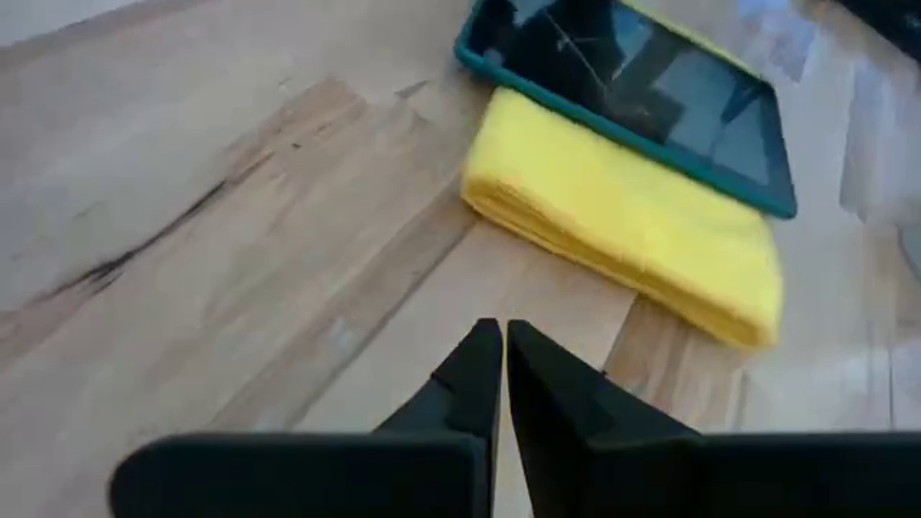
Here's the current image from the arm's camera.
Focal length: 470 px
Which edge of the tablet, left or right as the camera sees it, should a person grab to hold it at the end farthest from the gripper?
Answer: right
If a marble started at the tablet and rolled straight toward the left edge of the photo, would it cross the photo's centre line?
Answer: yes
